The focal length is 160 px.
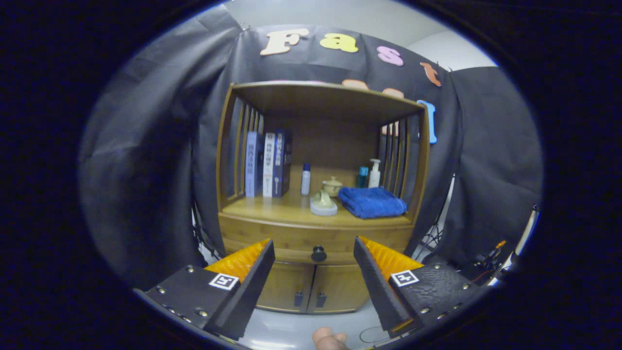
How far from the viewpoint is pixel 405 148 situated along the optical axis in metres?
0.459

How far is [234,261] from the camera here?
9.3 centimetres

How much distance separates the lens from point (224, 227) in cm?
35.0

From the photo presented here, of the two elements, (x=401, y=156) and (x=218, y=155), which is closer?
(x=218, y=155)

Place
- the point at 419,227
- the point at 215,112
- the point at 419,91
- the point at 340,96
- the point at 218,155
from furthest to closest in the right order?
1. the point at 419,227
2. the point at 419,91
3. the point at 215,112
4. the point at 340,96
5. the point at 218,155

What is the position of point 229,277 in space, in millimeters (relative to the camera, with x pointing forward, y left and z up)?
(66, 50, -64)

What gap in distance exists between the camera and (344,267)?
385 mm

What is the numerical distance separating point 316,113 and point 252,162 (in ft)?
1.081

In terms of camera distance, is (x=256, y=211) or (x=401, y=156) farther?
(x=401, y=156)

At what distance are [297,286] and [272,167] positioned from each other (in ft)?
1.538

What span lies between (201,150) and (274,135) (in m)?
0.384

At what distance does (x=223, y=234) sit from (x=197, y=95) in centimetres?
70.8

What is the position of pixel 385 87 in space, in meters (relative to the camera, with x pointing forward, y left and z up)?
(0.659, -0.383, 0.590)

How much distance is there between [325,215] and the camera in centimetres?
41.1

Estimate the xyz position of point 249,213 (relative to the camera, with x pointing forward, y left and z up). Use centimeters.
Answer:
(37.6, 16.7, -9.4)

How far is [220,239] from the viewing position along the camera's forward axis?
2.296 ft

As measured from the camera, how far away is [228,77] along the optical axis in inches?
22.55

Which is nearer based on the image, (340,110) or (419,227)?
(340,110)

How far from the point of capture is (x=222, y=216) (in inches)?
13.58

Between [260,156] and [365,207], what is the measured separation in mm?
408

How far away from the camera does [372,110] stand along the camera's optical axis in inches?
18.11

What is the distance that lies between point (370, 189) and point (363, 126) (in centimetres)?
35.6

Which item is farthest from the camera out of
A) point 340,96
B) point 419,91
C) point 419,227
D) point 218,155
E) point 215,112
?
point 419,227
